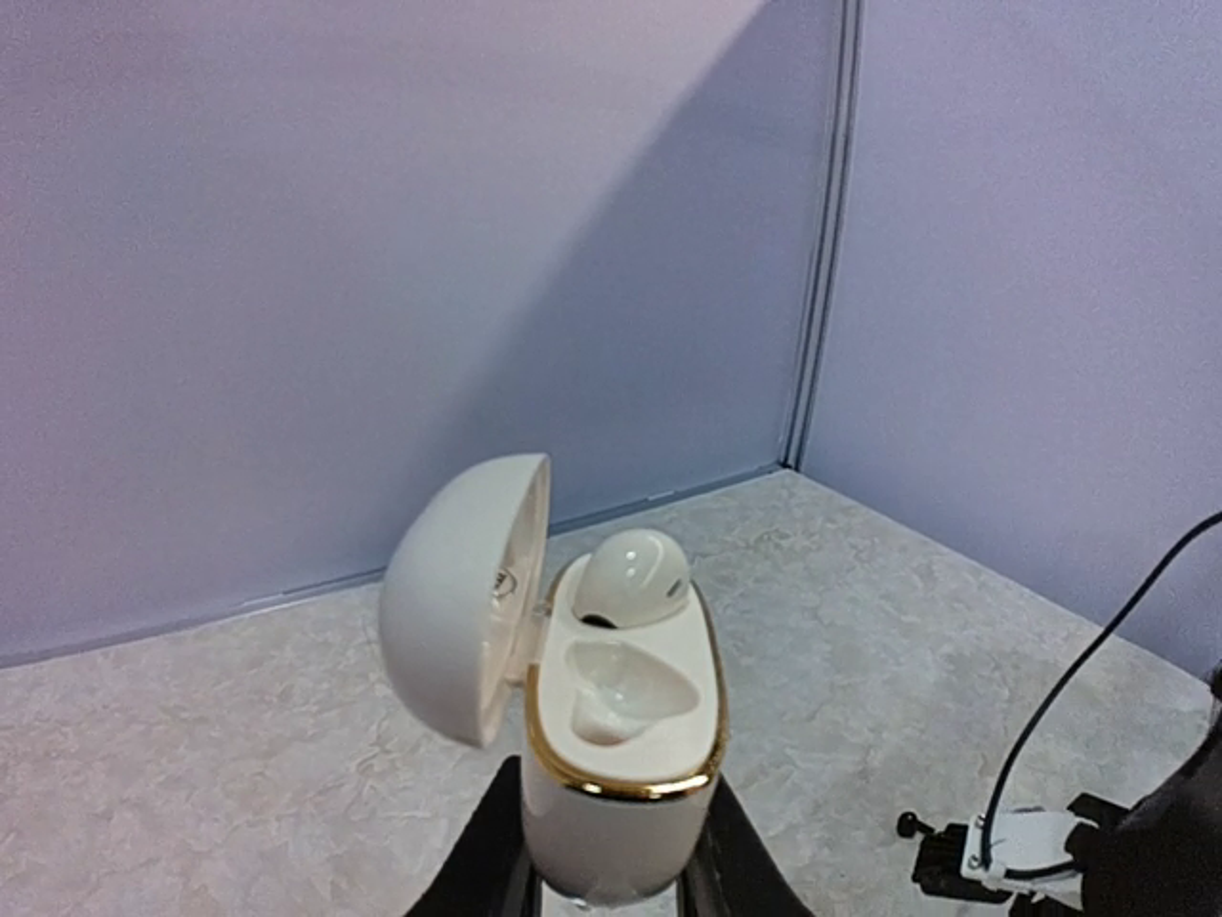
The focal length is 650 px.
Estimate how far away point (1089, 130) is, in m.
0.571
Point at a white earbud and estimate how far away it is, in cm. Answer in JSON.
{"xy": [634, 583], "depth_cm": 8.3}
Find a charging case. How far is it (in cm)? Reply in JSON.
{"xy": [625, 705], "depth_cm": 6.9}
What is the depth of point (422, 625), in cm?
7.2
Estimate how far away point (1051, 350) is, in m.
0.680
